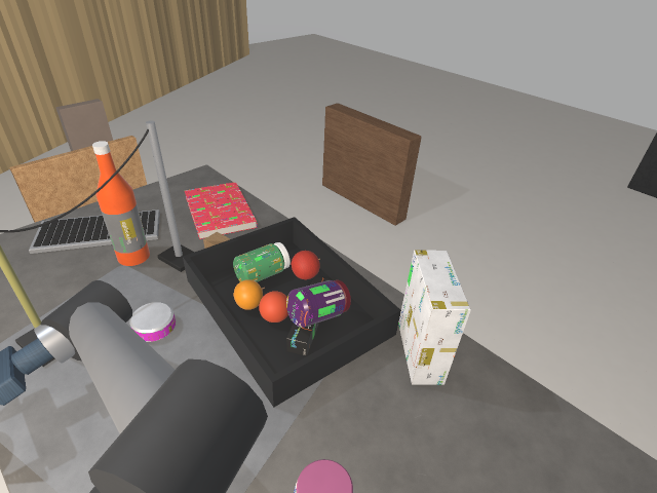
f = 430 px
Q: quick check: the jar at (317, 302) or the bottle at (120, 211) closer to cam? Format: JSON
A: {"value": "jar"}
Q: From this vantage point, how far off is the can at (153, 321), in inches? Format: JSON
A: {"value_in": 34.0}
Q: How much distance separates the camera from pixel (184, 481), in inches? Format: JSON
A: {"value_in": 11.6}
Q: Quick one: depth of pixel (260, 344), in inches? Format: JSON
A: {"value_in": 34.3}
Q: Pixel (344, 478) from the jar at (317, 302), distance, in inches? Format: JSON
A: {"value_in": 12.8}
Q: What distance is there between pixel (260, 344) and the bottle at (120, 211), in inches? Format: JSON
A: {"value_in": 17.1}
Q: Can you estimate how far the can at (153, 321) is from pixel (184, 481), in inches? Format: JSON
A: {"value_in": 24.6}
